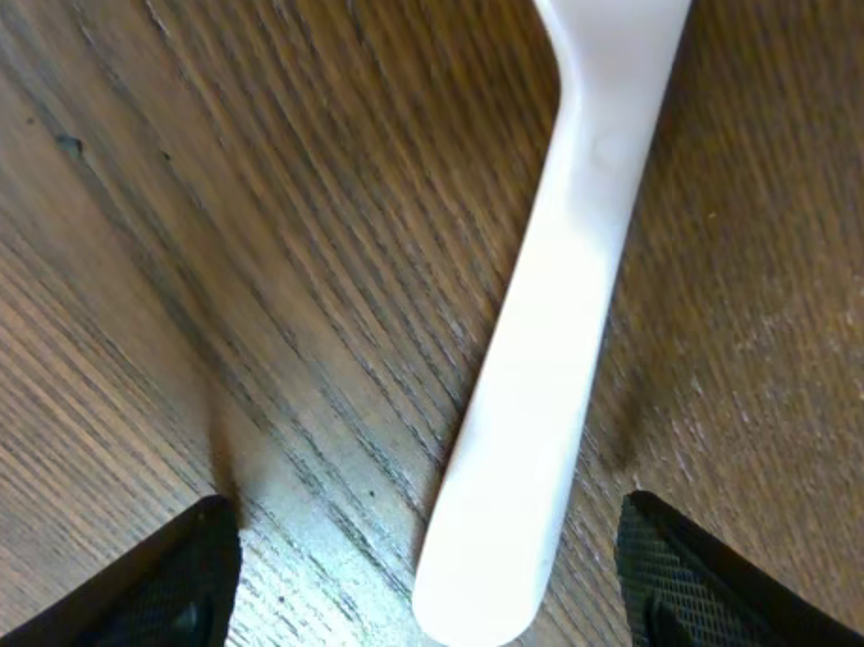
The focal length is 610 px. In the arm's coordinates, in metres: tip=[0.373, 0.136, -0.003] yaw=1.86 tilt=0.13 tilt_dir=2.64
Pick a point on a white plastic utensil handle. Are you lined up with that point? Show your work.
White plastic utensil handle: pixel (612, 10)
Where the gripper would land: (424, 497)
Offset right in the picture ≈ 0.023 m
Offset up in the picture ≈ 0.074 m
Picture right, in the arm's axes = (cos(yaw), sin(yaw)) = (cos(1.86), sin(1.86)) = (-0.285, 0.958)
Picture up, in the arm's axes = (-sin(yaw), cos(yaw)) = (-0.958, -0.285)
Move = offset right × picture right + offset up × picture up = 0.023 × (-0.285, 0.958) + 0.074 × (-0.958, -0.285) = (-0.077, 0.001) m
Goal = tip + move = (0.373, 0.136) + (-0.077, 0.001) = (0.296, 0.137) m
Distance to move = √((-0.077)² + 0.001²) = 0.077 m
Lined up (within 0.02 m)? 0.077 ≥ 0.02, so no
